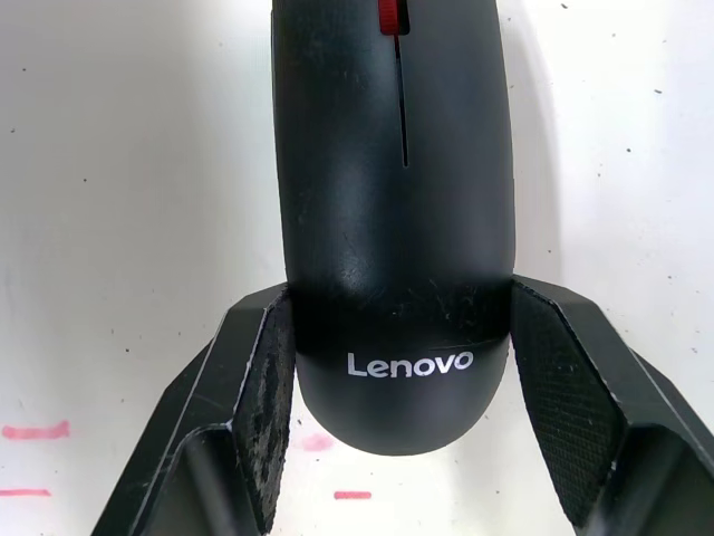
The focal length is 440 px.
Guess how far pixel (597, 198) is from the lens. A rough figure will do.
11 cm
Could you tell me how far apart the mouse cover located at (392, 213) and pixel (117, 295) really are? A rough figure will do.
8 cm
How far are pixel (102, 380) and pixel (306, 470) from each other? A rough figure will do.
7 cm
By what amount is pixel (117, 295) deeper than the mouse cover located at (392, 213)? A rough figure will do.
3 cm
